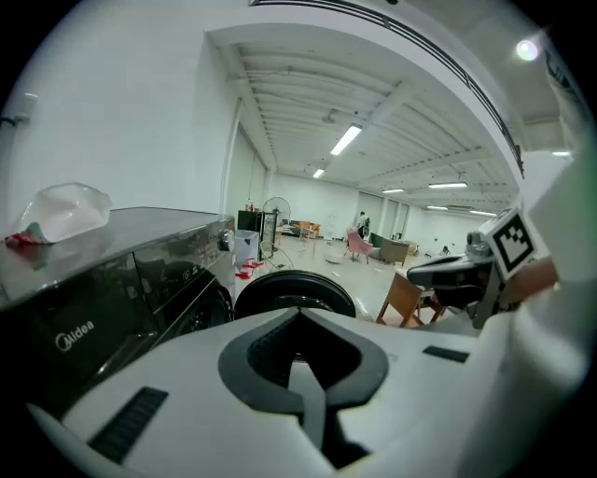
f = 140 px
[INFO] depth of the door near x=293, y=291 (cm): 45
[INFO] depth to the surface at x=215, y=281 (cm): 34
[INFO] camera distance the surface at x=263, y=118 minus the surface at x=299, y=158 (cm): -211
